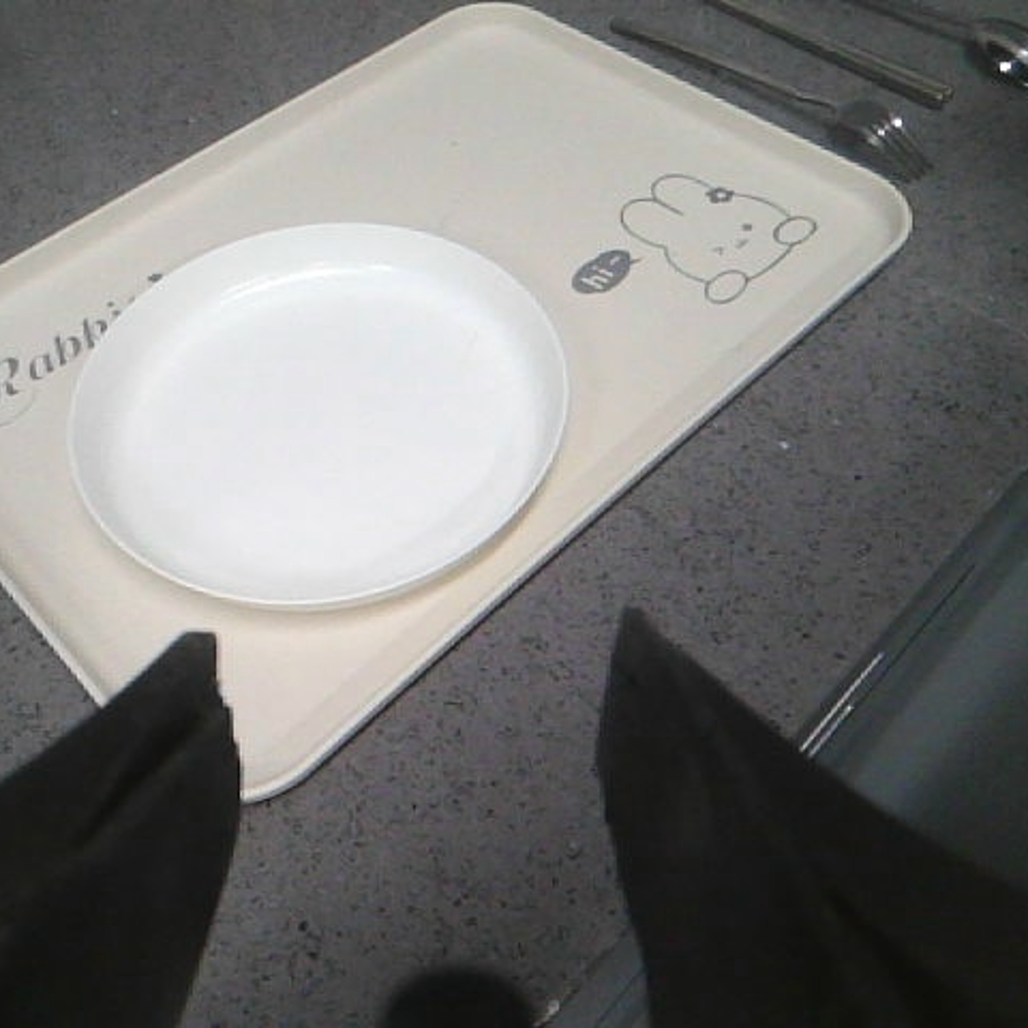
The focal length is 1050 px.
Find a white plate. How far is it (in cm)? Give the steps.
Location: (320, 416)
Edge pixels: (71, 416), (564, 416)
Span in pixels = 564 − 71 = 493 px
Physical span ≈ 18.1 cm
Distance = focal length × physical span ÷ span in pixels = 1050 × 18.1 ÷ 493 = 38.5 cm
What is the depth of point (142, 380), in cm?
41.3
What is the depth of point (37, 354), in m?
0.434
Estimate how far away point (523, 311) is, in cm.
41.3
